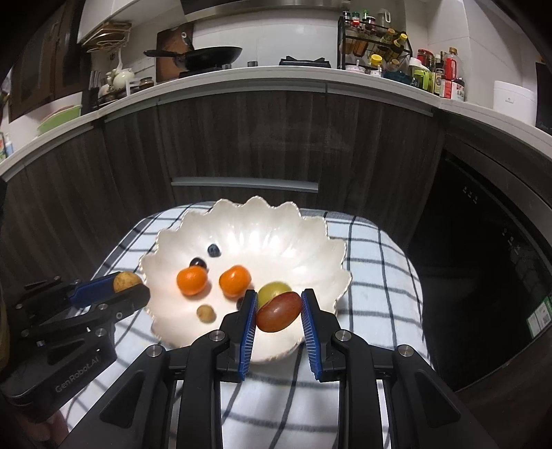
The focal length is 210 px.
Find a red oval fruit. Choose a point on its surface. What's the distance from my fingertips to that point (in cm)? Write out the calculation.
Where the fingertips would meet: pixel (280, 296), depth ~ 12.9 cm
Red oval fruit: pixel (282, 309), depth ~ 10.9 cm
Ahead = object depth - fingertip depth = 10.9 - 12.9 = -2.0 cm
Right of the fingertips ~ 0.1 cm
Down from the fingertips ~ 0.1 cm
Total distance = sqrt(ahead**2 + right**2 + down**2) = sqrt((-2.0)**2 + 0.1**2 + 0.1**2) = 2.0 cm
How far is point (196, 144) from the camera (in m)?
0.669
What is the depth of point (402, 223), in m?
0.734
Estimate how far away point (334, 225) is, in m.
0.426
